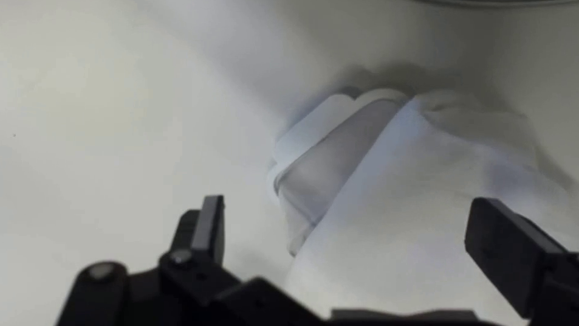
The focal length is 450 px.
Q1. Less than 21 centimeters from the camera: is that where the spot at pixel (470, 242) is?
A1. yes

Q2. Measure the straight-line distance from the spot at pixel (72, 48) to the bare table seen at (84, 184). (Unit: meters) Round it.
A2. 0.10

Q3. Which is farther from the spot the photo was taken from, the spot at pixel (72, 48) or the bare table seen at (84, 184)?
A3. bare table seen at (84, 184)

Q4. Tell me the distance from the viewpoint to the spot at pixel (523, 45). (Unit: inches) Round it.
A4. 10

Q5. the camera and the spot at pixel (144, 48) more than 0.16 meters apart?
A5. yes

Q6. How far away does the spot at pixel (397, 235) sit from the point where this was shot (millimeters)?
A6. 197

